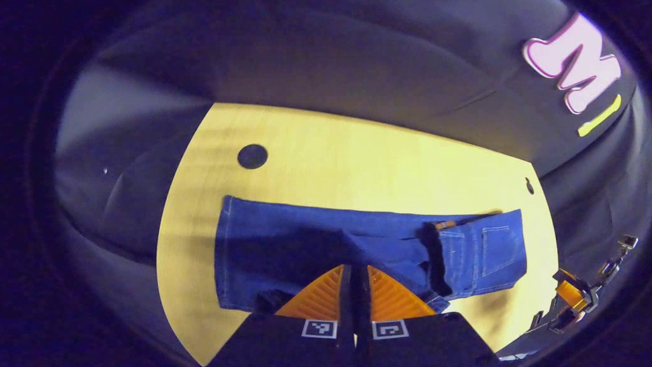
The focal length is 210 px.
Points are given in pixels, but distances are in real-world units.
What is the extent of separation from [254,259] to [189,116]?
1.090ft

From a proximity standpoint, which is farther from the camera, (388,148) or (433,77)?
(388,148)

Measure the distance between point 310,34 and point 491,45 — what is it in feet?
0.720

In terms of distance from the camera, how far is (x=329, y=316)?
0.259ft

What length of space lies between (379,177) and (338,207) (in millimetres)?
103

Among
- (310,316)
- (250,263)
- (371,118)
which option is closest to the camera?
(310,316)

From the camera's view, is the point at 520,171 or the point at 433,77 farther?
the point at 520,171

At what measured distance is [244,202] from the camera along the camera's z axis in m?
0.297

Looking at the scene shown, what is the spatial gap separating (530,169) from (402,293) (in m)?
0.839

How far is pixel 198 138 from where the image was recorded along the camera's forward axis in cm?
33.9

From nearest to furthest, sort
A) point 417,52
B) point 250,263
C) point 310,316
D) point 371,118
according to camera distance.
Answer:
point 310,316 < point 417,52 < point 250,263 < point 371,118

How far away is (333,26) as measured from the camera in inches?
6.00

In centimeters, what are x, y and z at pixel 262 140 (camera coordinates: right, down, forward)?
(-12.0, -8.8, 35.7)

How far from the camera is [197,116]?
0.339 m

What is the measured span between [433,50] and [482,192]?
1.323ft

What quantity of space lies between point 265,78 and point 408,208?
1.133 feet

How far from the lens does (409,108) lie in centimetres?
30.4

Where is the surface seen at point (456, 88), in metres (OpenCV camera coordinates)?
(0.190, -0.163, 0.224)

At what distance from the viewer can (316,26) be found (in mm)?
155

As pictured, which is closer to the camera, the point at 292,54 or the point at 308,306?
the point at 308,306

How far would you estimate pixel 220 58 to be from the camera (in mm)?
199

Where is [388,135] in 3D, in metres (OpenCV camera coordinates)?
(0.130, -0.115, 0.397)

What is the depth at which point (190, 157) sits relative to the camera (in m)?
0.325
